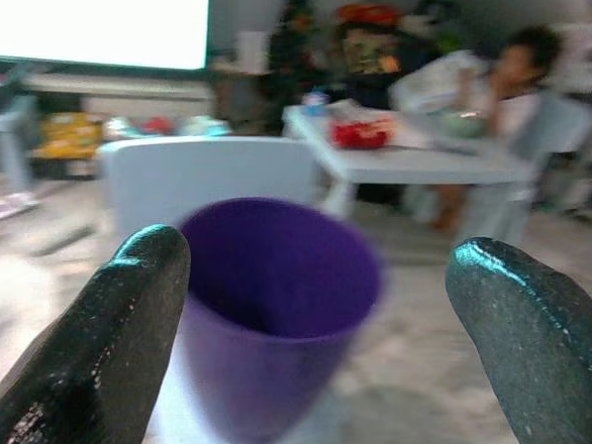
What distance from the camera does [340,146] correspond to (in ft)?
3.71

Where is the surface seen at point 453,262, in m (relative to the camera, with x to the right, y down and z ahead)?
(0.039, 0.010, 0.103)

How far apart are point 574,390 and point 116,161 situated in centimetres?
64.3

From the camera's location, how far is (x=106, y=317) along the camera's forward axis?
6.3 cm

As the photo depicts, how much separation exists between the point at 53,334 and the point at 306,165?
0.73m

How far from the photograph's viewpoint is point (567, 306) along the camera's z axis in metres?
0.07

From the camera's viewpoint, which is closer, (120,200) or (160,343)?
(160,343)

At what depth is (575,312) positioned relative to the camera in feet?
0.23

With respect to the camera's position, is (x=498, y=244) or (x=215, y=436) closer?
(x=498, y=244)

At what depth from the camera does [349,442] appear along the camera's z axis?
2.949 ft

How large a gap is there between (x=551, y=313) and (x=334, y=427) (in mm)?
746

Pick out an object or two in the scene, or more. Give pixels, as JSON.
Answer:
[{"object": "bin", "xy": [279, 309]}]

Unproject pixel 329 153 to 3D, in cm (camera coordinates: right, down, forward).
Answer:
(8.9, -18.4, 110.2)

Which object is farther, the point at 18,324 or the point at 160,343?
the point at 18,324

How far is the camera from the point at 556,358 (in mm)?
68

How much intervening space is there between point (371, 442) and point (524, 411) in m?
0.95

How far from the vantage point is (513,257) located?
0.269ft

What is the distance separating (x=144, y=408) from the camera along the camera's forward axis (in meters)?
0.08
